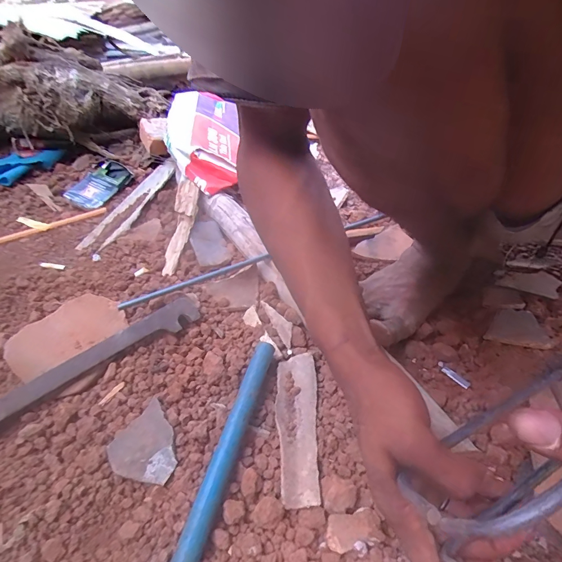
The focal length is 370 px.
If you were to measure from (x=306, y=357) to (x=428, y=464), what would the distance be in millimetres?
201

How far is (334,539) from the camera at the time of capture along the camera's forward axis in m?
0.284

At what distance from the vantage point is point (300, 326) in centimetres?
43.1

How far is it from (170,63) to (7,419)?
0.846 m

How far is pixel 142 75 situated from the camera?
2.728 ft

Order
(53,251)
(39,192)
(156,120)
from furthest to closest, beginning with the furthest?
(156,120) → (39,192) → (53,251)

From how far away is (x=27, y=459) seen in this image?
0.318m

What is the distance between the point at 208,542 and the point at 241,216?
1.341 ft

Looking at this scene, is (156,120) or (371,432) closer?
(371,432)

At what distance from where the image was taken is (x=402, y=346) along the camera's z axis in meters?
0.430

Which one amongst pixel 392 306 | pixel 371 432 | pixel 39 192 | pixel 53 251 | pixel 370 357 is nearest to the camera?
pixel 371 432

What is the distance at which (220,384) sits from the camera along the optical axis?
38.2 cm

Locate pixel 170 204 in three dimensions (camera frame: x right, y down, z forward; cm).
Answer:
(-18.7, -13.0, 62.2)

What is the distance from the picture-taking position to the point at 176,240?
1.771ft

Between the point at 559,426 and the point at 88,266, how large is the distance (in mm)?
534

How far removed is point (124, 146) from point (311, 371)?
0.609 meters

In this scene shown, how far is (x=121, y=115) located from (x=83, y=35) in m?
0.540

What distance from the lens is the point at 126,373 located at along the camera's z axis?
37.9 centimetres

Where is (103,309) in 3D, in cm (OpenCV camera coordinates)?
(-21.3, 3.4, 44.3)

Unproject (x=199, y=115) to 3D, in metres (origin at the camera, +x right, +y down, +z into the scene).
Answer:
(-0.160, -0.325, 0.720)

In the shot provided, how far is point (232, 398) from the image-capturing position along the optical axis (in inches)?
14.64

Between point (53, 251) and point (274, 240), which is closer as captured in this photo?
point (274, 240)

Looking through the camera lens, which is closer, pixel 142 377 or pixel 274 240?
pixel 274 240
